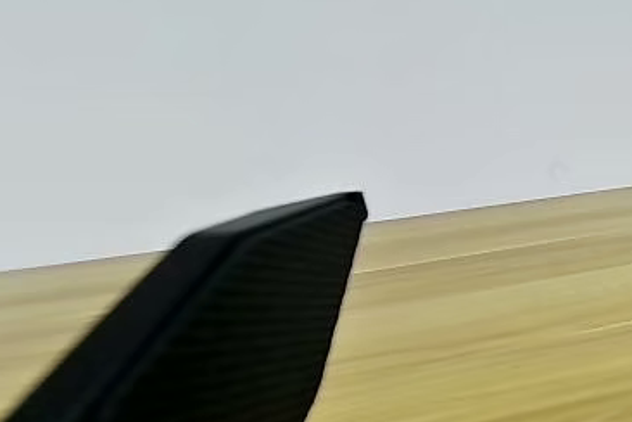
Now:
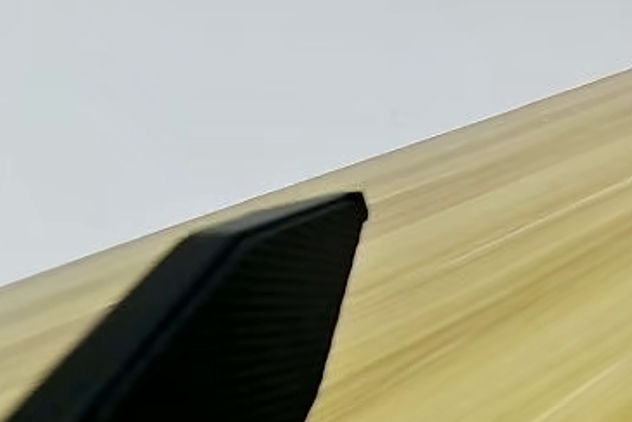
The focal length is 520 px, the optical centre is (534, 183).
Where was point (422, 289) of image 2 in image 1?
[543, 355]
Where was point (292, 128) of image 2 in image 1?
[449, 162]
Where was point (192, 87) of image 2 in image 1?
[377, 110]
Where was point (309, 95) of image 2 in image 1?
[471, 135]
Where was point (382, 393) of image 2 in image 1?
out of view
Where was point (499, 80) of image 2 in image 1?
out of view
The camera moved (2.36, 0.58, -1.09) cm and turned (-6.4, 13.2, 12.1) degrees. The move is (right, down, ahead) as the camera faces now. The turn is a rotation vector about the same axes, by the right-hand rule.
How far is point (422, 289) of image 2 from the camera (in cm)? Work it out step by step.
Same point in image 1: (543, 355)
Lens distortion: small
Without the rotation = (543, 355) rotated by (6.4, -13.2, -12.1) degrees = (454, 302)
Parallax in x = 454 - 422 = 32 px
Pixels from centre = 454 - 534 = -80 px
Depth = (focal length * move right - pixels from centre * move ahead) / parallax = (520 * 2.36 - (-80) * (-1.09)) / 32 = (1227.2 - 87.2) / 32 = 1140 / 32 = 35.6 cm
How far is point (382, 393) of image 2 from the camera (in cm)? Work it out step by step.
Same point in image 1: out of view, so can't triangulate
Depth by eye: about 28.4 cm
